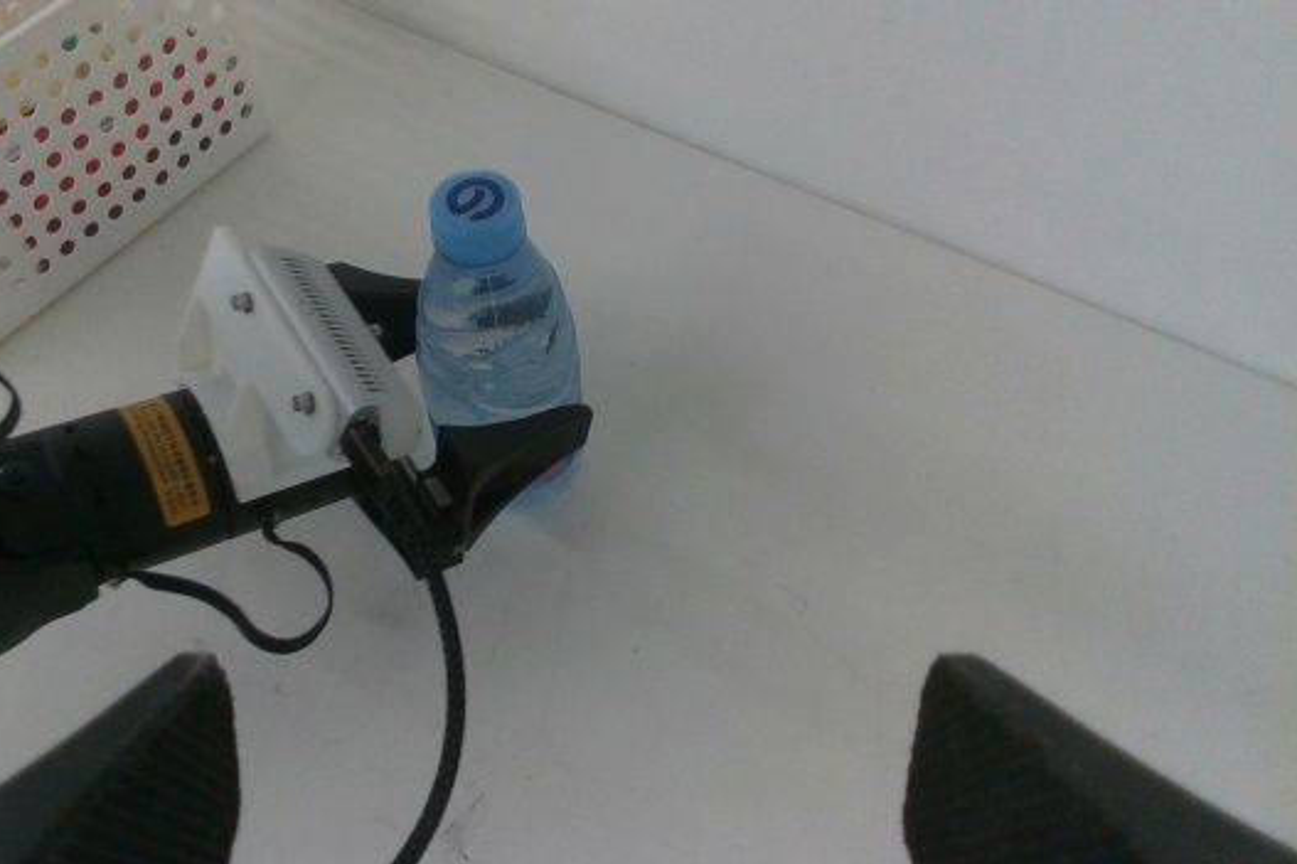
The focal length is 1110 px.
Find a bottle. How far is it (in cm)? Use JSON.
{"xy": [500, 333], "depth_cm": 39.7}
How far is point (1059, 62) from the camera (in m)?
0.46
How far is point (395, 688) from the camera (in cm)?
44.6
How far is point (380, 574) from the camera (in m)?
0.47
